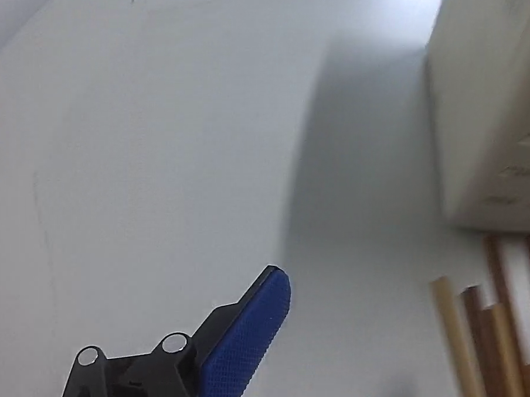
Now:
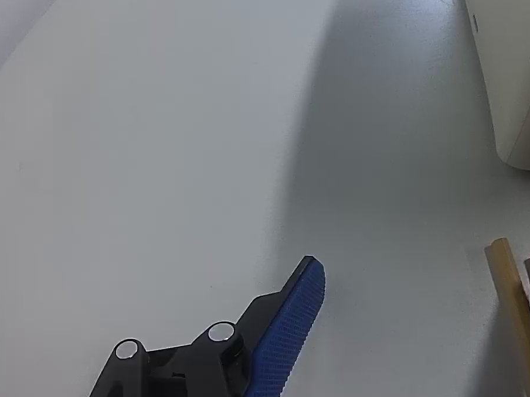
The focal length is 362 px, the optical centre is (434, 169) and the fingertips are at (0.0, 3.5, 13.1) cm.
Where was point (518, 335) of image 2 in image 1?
[455, 358]
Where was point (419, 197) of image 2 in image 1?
[383, 242]
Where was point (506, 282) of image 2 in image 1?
[446, 312]
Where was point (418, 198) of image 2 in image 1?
[382, 243]
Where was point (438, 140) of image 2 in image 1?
[398, 197]
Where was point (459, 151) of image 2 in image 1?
[414, 208]
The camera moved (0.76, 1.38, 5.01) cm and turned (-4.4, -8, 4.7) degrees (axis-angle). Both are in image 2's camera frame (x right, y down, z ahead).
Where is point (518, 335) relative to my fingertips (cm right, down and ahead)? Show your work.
Same point in image 1: (455, 358)
Lens distortion: too large to triangulate
Depth by eye ≈ 11.1 cm
Right of the camera ≈ 2.8 cm
Down from the camera ≈ 5.6 cm
Offset = (right, down, depth) − fingertips = (2.8, 5.6, 11.1) − (0.0, 3.5, 13.1) = (2.8, 2.1, -2.0) cm
Between the fingers? maybe
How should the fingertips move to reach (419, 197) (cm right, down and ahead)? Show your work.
Same point in image 1: (383, 242)
Lens distortion: too large to triangulate
Depth by eye ≈ 14.0 cm
Right of the camera = (x − centre x) × depth ÷ focal length = (419 − 434) × 14.0 ÷ 362 = -0.6 cm
Down from the camera = (y − centre y) × depth ÷ focal length = (197 − 169) × 14.0 ÷ 362 = 1.1 cm
Offset = (right, down, depth) − fingertips = (-0.6, 1.1, 14.0) − (0.0, 3.5, 13.1) = (-0.6, -2.4, 0.9) cm
Between the fingers? no
